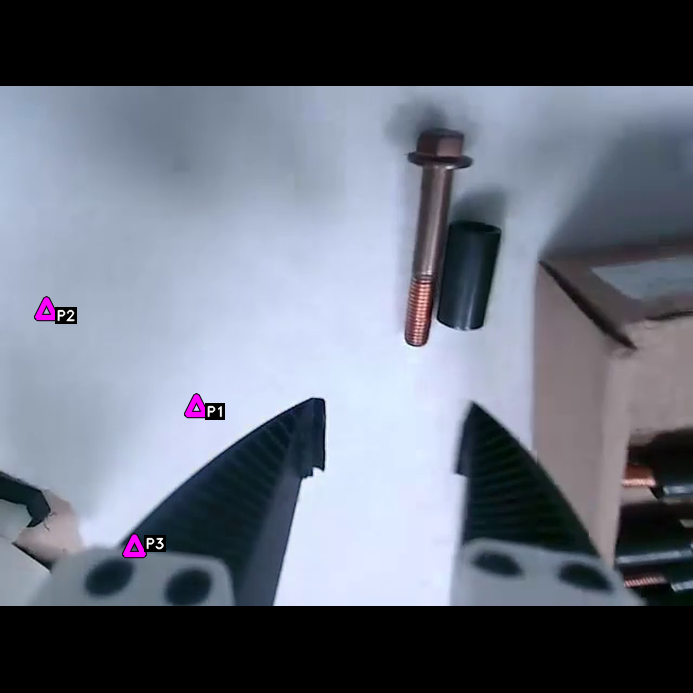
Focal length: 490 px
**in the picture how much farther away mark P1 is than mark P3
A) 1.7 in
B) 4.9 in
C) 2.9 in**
B

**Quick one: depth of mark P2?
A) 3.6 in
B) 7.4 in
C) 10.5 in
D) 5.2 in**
B

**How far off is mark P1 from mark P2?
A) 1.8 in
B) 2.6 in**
B

